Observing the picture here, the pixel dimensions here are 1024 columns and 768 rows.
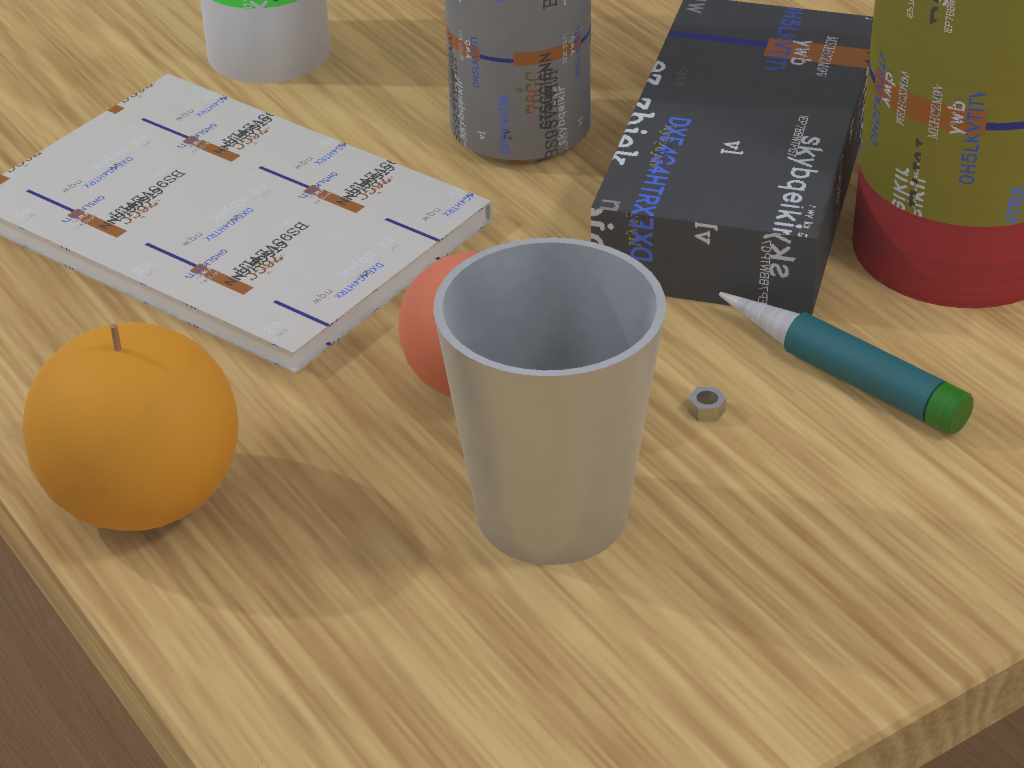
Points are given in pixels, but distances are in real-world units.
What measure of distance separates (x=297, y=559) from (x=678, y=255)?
21.0cm

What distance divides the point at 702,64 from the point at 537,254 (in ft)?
0.761

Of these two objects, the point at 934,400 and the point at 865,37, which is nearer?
the point at 934,400

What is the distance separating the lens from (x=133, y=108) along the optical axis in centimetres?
97.0

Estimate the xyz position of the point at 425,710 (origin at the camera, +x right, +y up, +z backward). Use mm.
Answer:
(-28, -107, -690)

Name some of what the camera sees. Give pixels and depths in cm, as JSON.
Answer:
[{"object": "box", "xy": [740, 152], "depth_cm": 87.5}, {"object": "cup", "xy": [550, 422], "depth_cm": 69.0}]

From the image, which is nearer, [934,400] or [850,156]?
[934,400]

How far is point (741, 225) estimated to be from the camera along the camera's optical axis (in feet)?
2.735

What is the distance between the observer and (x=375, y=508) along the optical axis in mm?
767

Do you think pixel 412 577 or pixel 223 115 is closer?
pixel 412 577

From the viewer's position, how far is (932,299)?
856 mm

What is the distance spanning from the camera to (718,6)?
38.31 inches

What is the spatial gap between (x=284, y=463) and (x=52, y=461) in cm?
9.7

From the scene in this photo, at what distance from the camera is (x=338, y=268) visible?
86.7 centimetres

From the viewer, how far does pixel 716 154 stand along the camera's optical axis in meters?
0.875

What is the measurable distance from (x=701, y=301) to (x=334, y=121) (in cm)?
21.6

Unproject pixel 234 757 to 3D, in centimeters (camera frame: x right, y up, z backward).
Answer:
(-8.9, -12.0, -67.6)

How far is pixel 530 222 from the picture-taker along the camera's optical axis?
909mm
